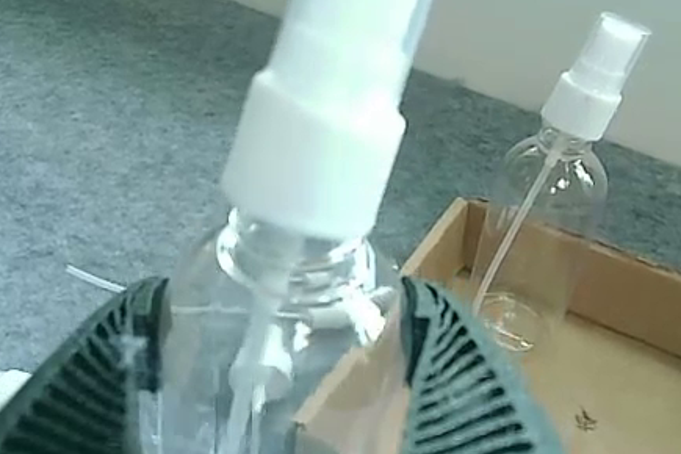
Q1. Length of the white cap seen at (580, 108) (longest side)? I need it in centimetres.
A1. I'd say 4.3 centimetres.

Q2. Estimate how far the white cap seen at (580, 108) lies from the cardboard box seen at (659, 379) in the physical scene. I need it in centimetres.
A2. approx 13.4 centimetres

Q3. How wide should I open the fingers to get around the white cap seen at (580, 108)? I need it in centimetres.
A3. Something like 1.8 centimetres.

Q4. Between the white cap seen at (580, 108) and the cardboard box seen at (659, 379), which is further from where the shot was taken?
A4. My answer is the cardboard box.

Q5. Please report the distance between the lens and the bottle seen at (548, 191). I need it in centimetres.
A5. The bottle seen at (548, 191) sits about 26.9 centimetres away.

